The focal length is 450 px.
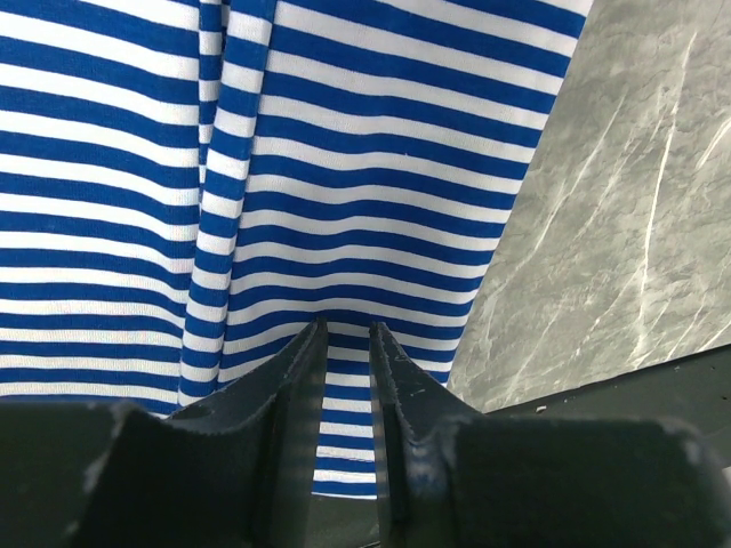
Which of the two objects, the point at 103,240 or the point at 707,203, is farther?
the point at 707,203

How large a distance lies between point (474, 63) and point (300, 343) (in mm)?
87

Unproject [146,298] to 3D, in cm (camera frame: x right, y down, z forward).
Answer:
(-6.4, 0.6, 13.2)

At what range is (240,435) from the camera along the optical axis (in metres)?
0.06

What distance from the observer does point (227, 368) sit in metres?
0.15

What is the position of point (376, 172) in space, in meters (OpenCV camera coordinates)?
(0.004, -0.029, 0.126)

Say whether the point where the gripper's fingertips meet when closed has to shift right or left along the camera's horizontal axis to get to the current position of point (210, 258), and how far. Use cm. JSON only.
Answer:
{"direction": "left", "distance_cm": 3.7}

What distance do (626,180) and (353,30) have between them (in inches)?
4.37

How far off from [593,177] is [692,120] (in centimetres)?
3.9

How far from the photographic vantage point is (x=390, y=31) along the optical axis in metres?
0.11

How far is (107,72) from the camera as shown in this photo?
3.98 inches

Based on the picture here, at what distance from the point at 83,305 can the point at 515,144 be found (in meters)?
0.13

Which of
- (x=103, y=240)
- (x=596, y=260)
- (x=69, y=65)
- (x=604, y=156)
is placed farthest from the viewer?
(x=596, y=260)

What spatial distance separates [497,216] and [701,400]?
207mm

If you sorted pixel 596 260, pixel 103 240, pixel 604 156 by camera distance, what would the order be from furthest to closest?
pixel 596 260 → pixel 604 156 → pixel 103 240

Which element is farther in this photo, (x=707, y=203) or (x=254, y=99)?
(x=707, y=203)

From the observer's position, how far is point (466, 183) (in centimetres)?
13.1

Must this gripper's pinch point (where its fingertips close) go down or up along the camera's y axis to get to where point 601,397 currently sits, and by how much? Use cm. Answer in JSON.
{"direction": "down", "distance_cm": 4.3}

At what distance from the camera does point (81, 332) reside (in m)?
0.13

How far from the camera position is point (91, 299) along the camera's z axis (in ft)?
0.42

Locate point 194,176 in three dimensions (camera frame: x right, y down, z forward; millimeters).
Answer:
(-44, -26, 116)

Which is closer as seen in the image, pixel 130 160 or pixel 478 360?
pixel 130 160

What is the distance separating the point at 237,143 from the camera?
0.11 metres

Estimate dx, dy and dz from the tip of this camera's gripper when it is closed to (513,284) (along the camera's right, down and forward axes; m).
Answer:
(0.062, -0.015, 0.018)

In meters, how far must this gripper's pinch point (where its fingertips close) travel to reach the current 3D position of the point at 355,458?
0.06

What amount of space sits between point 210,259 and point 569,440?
0.362 feet

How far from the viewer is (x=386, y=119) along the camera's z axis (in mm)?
120
